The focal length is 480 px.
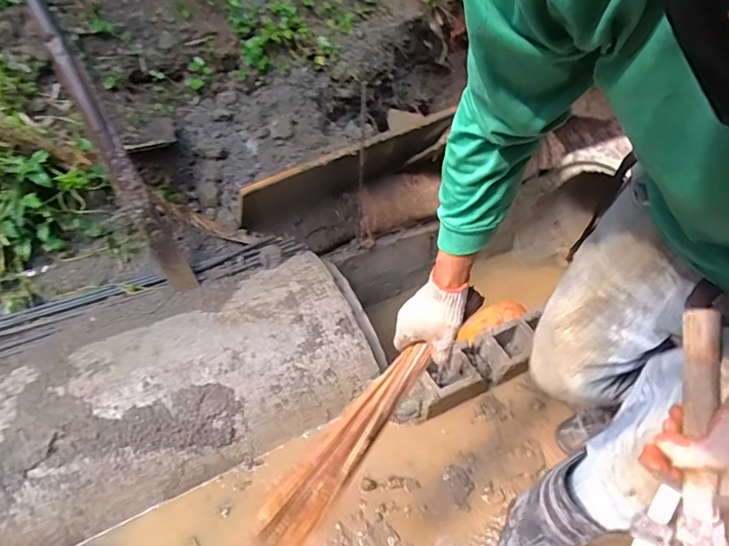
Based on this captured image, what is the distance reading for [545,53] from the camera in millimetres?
317

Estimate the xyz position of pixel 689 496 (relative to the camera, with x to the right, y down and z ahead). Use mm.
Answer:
(320, 220, 464)

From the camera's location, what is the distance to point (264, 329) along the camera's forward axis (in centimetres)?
122.3

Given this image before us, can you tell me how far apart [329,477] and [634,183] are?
0.549 m

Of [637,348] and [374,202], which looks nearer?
[637,348]

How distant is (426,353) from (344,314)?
22.72 inches

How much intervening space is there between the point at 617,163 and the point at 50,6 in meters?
1.934

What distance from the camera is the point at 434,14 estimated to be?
5.572 feet

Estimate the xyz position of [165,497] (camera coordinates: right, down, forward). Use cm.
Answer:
(-45.5, 51.4, 108.1)

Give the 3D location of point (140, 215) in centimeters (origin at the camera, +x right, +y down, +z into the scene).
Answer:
(-58.6, -15.0, 124.4)

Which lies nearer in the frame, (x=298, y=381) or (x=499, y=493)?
(x=499, y=493)

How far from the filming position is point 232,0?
158.2 centimetres

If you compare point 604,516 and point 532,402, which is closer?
point 604,516

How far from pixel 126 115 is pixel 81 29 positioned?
11.71 inches

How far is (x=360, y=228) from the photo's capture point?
1668 millimetres

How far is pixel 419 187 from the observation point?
65.90 inches

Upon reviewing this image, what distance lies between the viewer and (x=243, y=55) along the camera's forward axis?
1607 millimetres

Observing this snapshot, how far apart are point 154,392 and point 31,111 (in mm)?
944

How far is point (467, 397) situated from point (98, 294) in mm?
1042

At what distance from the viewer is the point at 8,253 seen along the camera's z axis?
1328 mm

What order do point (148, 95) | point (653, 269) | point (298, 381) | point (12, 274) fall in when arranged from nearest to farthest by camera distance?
1. point (653, 269)
2. point (298, 381)
3. point (12, 274)
4. point (148, 95)

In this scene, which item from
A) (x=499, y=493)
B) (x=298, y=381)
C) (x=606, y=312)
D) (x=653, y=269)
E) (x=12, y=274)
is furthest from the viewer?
(x=12, y=274)

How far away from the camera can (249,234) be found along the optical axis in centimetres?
152.2
